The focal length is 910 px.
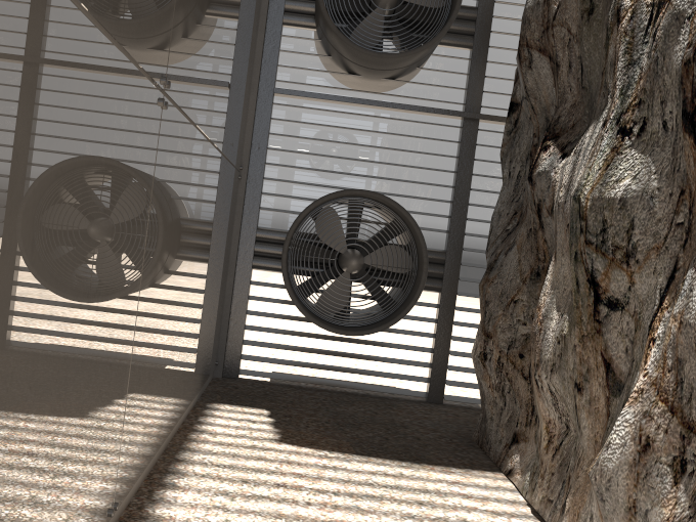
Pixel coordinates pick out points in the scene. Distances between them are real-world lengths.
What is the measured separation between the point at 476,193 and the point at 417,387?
8.33ft

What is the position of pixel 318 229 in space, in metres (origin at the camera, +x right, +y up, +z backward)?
(-0.34, 0.36, -10.42)

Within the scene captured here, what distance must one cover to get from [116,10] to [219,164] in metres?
4.79

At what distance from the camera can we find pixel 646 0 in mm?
5910

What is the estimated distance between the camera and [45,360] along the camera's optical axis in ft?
10.7

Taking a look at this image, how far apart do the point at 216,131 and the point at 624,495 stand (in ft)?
15.1

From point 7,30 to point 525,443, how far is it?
6.42m

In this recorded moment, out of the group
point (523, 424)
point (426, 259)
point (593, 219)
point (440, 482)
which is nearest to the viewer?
point (593, 219)

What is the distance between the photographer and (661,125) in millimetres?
5392

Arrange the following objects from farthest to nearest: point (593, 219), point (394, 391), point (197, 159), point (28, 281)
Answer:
point (394, 391) → point (197, 159) → point (593, 219) → point (28, 281)

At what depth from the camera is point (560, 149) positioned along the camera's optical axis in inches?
296

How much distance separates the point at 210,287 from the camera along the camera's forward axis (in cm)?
903

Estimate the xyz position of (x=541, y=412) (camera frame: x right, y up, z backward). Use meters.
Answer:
(1.49, -1.17, -7.05)

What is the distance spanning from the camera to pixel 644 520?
473 cm

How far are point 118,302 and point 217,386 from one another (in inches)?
243

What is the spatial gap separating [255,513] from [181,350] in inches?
71.7

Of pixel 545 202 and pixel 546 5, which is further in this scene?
pixel 546 5

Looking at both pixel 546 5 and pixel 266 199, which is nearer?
pixel 546 5

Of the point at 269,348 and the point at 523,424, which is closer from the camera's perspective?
the point at 523,424

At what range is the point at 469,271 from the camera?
11.5 metres

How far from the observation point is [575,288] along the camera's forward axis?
6.12 meters

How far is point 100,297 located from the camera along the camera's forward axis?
13.2 feet

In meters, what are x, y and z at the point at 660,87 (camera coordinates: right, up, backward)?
(1.82, 1.01, -5.37)
